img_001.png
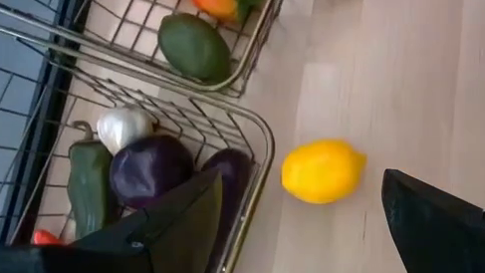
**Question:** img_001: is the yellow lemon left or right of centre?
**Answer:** right

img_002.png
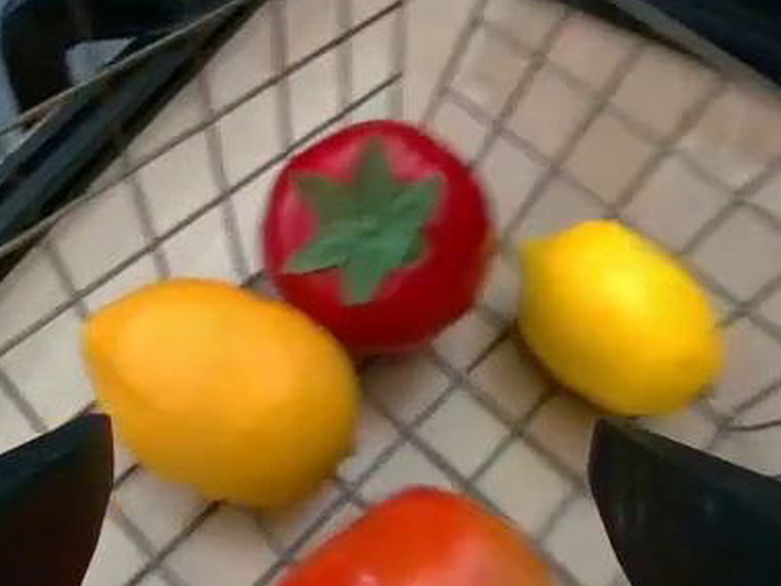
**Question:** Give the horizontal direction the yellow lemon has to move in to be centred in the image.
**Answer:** right

